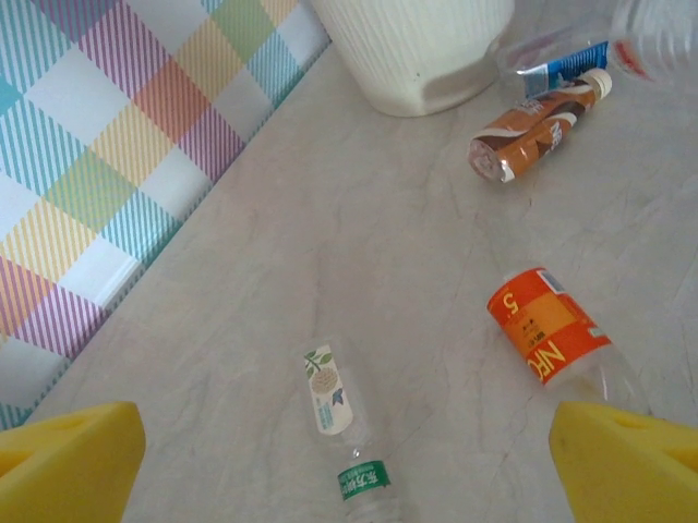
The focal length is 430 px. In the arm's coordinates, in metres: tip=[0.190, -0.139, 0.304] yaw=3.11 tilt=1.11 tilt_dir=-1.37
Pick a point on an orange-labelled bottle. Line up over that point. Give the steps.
Orange-labelled bottle: pixel (545, 325)
Where the gripper would land: (508, 514)
Offset right in the image ~ 0.058 m
Offset up in the image ~ 0.115 m
Image right, in the arm's axes = (cos(yaw), sin(yaw)) = (cos(3.11), sin(3.11)) = (-1.000, 0.032)
Image up, in the arm's axes = (-sin(yaw), cos(yaw)) = (-0.032, -1.000)
Move = offset right * image right + offset up * image up = 0.058 * (-1.000, 0.032) + 0.115 * (-0.032, -1.000) = (-0.062, -0.113) m
Goal = tip + move = (0.190, -0.139) + (-0.062, -0.113) = (0.128, -0.252) m
Length of the move = sqrt((-0.062)**2 + (-0.113)**2) = 0.129 m
Lined up before the move (within 0.02 m)? 0.129 >= 0.02, so no
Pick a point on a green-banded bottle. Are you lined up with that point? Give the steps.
Green-banded bottle: pixel (347, 437)
Where the gripper would land: (508, 514)
Offset right in the image ~ -0.104 m
Offset up in the image ~ 0.054 m
Image right, in the arm's axes = (cos(yaw), sin(yaw)) = (cos(3.11), sin(3.11)) = (-1.000, 0.032)
Image up, in the arm's axes = (-sin(yaw), cos(yaw)) = (-0.032, -1.000)
Move = offset right * image right + offset up * image up = -0.104 * (-1.000, 0.032) + 0.054 * (-0.032, -1.000) = (0.102, -0.057) m
Goal = tip + move = (0.190, -0.139) + (0.102, -0.057) = (0.292, -0.196) m
Length of the move = sqrt(0.102**2 + (-0.057)**2) = 0.117 m
Lined up (within 0.02 m)? 0.117 >= 0.02, so no
